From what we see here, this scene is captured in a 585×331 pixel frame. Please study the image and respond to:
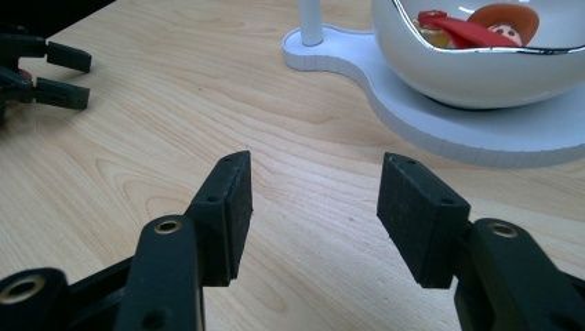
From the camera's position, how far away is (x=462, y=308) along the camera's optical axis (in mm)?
69

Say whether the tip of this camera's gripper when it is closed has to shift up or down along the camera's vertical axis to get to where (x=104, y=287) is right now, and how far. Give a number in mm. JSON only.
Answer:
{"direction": "down", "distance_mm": 20}

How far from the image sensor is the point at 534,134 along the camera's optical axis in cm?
17.2

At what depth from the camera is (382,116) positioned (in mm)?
214

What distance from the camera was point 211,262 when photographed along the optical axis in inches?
3.02

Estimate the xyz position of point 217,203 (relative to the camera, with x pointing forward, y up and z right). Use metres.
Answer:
(0.072, -0.009, -0.018)

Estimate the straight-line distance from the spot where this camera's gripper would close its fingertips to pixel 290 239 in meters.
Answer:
0.071

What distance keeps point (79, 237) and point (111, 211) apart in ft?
0.080

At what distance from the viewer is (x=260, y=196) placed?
19.6 cm

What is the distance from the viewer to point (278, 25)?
1.112ft

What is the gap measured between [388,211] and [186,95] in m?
0.239

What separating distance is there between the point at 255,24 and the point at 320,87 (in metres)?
0.152

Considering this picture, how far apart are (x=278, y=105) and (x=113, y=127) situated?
0.153 metres

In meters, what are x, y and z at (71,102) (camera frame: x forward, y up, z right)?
(0.286, 0.060, -0.212)

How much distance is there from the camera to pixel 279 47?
1.013 feet

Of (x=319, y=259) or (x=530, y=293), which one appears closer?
(x=530, y=293)

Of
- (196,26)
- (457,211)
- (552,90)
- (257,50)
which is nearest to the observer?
(457,211)

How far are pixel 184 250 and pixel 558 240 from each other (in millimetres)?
178

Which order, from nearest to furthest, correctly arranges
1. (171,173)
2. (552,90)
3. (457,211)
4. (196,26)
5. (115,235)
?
(457,211)
(552,90)
(115,235)
(171,173)
(196,26)

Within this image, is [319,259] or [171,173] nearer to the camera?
[319,259]

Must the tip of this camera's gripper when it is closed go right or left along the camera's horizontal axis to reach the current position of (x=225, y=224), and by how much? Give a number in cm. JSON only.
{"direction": "left", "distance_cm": 2.5}

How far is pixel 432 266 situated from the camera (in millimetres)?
78

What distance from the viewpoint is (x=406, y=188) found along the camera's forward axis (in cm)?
8.7

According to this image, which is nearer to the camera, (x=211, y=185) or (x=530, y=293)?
(x=530, y=293)

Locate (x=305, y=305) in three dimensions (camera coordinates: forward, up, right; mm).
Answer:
(149, -70, 7)

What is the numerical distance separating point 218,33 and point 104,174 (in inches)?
8.23

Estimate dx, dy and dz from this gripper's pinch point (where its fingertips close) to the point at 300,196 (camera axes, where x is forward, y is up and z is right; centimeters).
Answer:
(7.8, -1.3, -0.4)
